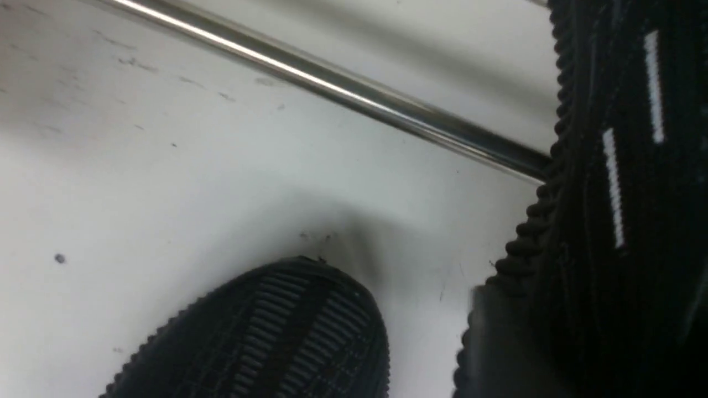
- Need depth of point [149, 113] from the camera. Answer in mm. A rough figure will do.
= 215
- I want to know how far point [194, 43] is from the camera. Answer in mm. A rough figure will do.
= 222
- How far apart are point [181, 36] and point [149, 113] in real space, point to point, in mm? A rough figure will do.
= 38
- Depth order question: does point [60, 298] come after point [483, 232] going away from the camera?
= No
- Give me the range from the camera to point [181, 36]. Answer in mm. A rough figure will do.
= 222
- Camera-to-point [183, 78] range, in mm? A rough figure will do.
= 219
